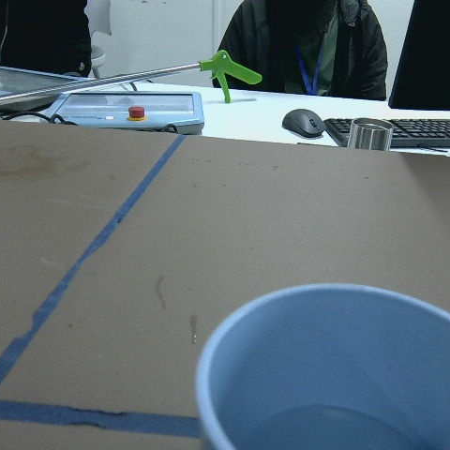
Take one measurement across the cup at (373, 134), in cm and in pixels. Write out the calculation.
Actual span ≈ 5.4 cm
Opposite edges: (350, 132), (391, 136)
Span in the image = √((391 - 350)² + (136 - 132)²) = 41 px
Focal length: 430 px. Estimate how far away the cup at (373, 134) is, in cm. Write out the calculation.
Distance = focal length × actual span / span in the image = 430 × 5.4 / 41 = 56.6 cm
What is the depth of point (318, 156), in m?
0.523
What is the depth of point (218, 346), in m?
0.181
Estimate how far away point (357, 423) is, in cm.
20.2
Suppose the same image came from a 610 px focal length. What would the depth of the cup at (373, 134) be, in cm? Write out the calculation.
Distance = focal length × actual span / span in the image = 610 × 5.4 / 41 = 80.3 cm
